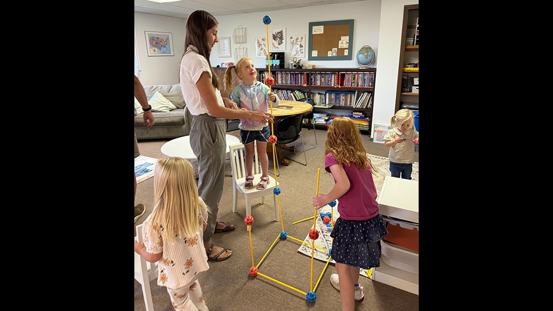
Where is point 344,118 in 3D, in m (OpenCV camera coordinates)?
(0.36, -0.20, 1.57)

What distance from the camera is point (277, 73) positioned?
5930 mm

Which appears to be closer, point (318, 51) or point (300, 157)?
point (300, 157)

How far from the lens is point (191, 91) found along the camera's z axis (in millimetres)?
1687

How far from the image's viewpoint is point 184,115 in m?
4.79

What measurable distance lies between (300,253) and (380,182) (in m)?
1.59

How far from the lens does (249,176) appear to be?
2428 millimetres

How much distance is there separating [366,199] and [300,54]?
4.81 meters

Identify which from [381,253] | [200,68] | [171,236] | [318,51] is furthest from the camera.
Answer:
[318,51]

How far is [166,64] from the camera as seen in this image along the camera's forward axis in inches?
257

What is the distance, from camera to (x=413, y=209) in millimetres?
1611

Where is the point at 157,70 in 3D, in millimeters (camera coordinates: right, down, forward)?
(-2575, -1848, 6371)

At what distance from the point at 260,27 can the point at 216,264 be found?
5264mm

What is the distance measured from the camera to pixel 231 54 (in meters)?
6.62

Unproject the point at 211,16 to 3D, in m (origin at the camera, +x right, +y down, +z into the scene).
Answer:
(-0.36, -0.78, 1.65)

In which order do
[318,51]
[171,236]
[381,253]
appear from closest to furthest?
[171,236] → [381,253] → [318,51]

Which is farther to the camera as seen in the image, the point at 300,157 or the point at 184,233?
the point at 300,157

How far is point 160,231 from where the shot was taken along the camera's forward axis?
1329 mm

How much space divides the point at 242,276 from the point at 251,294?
0.56 feet

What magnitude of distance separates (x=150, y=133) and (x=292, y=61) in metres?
3.00

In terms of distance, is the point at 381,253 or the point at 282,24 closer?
the point at 381,253

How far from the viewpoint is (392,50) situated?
4.50 metres

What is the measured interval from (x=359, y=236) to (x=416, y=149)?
54.1 inches
